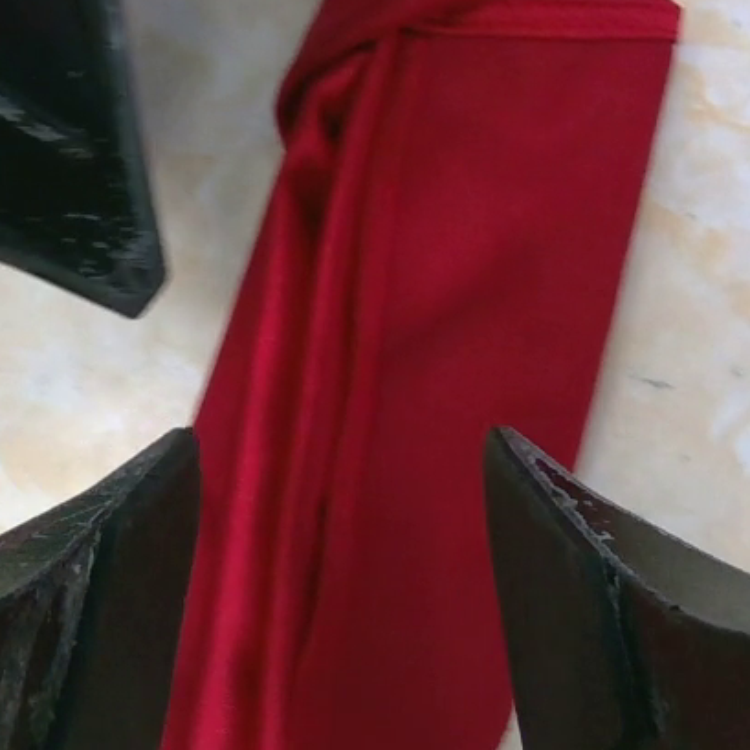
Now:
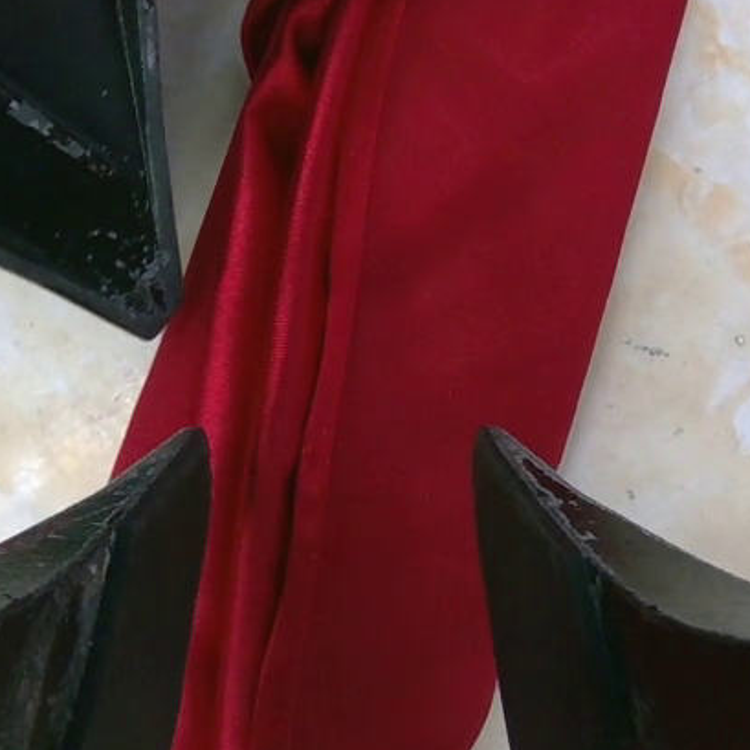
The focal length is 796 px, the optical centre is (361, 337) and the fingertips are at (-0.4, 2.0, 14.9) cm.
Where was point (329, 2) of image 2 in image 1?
[349, 80]
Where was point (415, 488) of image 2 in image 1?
[438, 513]
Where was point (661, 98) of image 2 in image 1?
[650, 154]
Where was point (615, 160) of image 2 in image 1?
[610, 211]
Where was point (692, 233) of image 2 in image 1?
[688, 274]
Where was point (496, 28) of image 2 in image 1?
[499, 96]
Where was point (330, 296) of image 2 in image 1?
[357, 338]
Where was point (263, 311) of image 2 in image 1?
[297, 354]
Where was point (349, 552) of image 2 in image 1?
[378, 573]
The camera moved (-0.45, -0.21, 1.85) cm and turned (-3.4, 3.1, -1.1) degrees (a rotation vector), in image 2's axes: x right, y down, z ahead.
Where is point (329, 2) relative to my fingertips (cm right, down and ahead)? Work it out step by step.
In image 1: (349, 80)
Lens distortion: small
With the camera's turn undone = (349, 80) rotated by (3.4, -3.1, 1.1) degrees = (311, 26)
Shift in y = 26 - 2 = 24 px
Pixels from centre = 26 - 337 = -311 px
Depth = (focal length * move down - pixels from centre * move ahead) / shift = (796 * (-0.21) - (-311) * 1.85) / 24 = (-167.16 - (-575.35)) / 24 = 408.19 / 24 = 17.0 cm
Right of the camera = (x - centre x) * depth / focal length = (329 - 361) * 17.0 / 796 = -0.7 cm
Down from the camera = (y - centre y) * depth / focal length = (2 - 337) * 17.0 / 796 = -7.2 cm
From the fingertips = (right, down, depth) - fingertips = (-0.7, -7.2, 17.0) - (-0.4, 2.0, 14.9) = (-0.3, -9.2, 2.1) cm
Between the fingers? no
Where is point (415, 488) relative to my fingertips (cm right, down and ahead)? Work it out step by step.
In image 1: (438, 513)
Lens distortion: small
With the camera's turn undone = (438, 513) rotated by (3.4, -3.1, 1.1) degrees = (391, 464)
Shift in x = 391 - 415 = -24 px
Pixels from centre = 391 - 361 = 30 px
Depth = (focal length * move right - pixels from centre * move ahead) / shift = (796 * (-0.45) - 30 * 1.85) / (-24) = (-358.2 - 55.5) / (-24) = -413.7 / (-24) = 17.2 cm
Right of the camera = (x - centre x) * depth / focal length = (415 - 361) * 17.2 / 796 = 1.2 cm
Down from the camera = (y - centre y) * depth / focal length = (488 - 337) * 17.2 / 796 = 3.3 cm
From the fingertips = (right, down, depth) - fingertips = (1.2, 3.3, 17.2) - (-0.4, 2.0, 14.9) = (1.6, 1.3, 2.3) cm
Between the fingers? no
